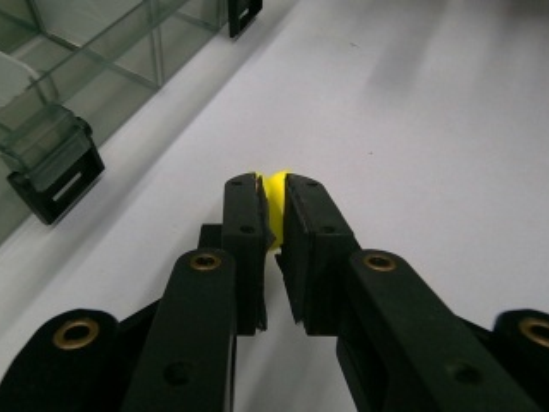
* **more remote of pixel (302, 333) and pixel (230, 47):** pixel (230, 47)
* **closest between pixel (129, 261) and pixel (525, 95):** pixel (129, 261)
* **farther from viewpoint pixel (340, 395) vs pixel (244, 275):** pixel (340, 395)
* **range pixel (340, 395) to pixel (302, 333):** 0.8 inches
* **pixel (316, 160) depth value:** 5.9 inches
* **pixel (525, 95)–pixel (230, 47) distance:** 5.8 inches
